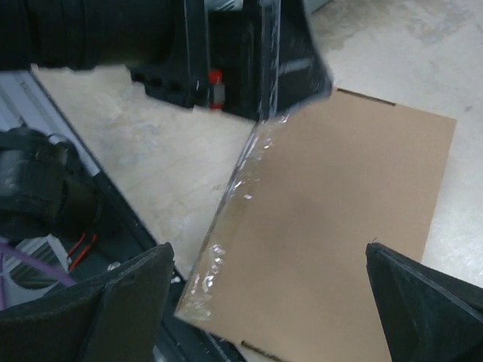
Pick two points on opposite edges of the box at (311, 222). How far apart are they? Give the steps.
True span: about 18.0 cm
Edge pixels: (227, 196), (420, 257)
Span in pixels = sqrt((420 - 227)^2 + (257 - 196)^2) = 202 px
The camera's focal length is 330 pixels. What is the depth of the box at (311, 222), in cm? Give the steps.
Depth = focal length * true span / span in pixels = 330 * 18.0 / 202 = 29.4 cm
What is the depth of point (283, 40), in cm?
16.5
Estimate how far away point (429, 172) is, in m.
0.301
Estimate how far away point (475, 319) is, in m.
0.069
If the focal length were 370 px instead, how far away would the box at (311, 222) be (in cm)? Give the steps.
Depth = focal length * true span / span in pixels = 370 * 18.0 / 202 = 33.0 cm
